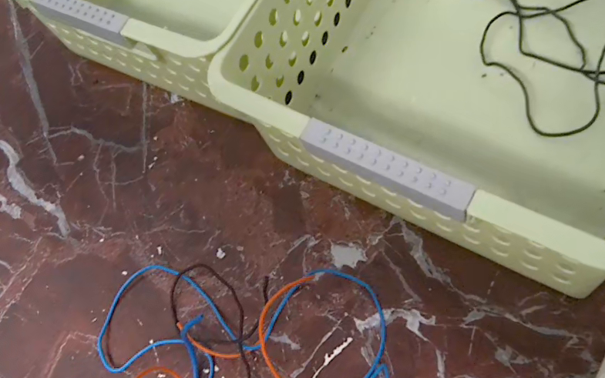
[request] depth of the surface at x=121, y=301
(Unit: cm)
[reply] 32.2 cm.
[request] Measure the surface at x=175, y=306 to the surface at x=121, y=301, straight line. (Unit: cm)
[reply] 3.8 cm.
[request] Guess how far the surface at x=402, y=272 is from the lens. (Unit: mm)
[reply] 280 mm.
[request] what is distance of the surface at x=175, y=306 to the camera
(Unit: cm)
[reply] 31.0 cm.
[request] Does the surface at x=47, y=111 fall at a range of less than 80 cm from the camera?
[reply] Yes.
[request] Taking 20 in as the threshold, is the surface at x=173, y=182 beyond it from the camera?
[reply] No.
